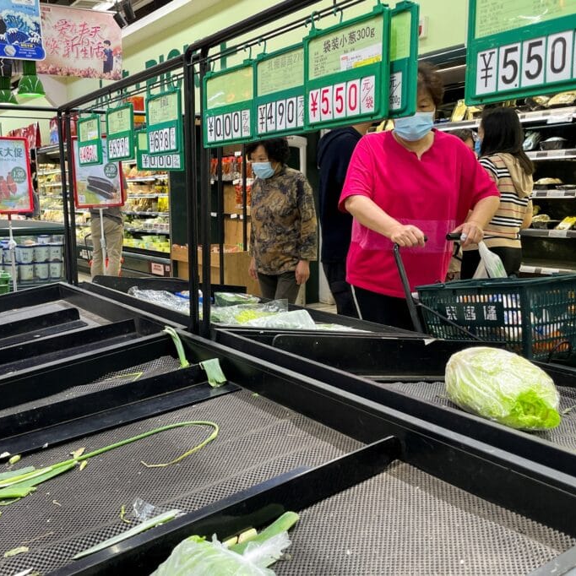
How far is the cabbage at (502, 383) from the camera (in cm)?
128.7
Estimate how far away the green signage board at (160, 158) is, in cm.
217.4
